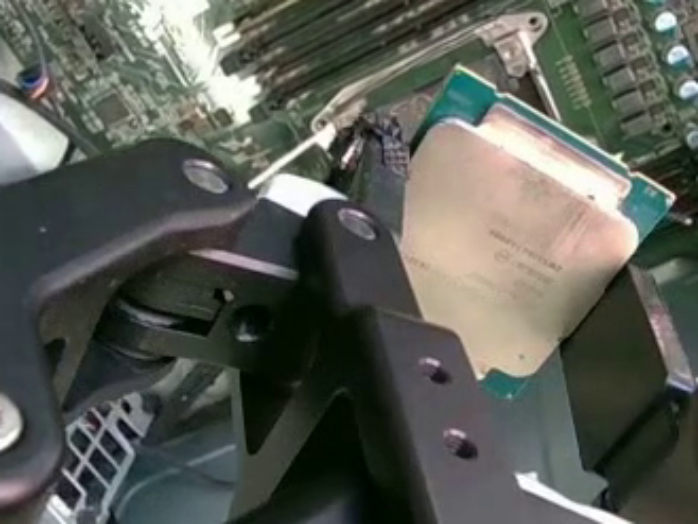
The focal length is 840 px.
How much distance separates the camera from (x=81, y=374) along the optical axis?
0.10 metres

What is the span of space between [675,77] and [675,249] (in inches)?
2.95

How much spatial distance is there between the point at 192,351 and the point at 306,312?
0.60 inches

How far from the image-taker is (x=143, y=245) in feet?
0.31

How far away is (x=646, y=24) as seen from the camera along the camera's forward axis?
1.040 ft

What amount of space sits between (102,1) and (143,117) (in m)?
0.05

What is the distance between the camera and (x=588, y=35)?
317 mm

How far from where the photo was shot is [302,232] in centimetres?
11.7

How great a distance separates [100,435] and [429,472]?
356 mm

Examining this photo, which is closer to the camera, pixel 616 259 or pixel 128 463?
pixel 616 259

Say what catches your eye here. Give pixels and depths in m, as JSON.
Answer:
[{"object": "cpu", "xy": [518, 232], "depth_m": 0.147}]

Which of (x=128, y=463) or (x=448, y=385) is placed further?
(x=128, y=463)

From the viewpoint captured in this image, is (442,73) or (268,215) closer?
(268,215)

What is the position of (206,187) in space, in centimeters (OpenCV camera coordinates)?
(-1.8, -0.9, 10.9)

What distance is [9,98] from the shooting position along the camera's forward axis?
1.236 ft

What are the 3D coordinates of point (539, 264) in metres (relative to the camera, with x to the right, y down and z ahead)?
(0.035, 0.000, 0.150)

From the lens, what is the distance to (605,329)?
0.485 feet

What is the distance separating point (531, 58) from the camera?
325 millimetres
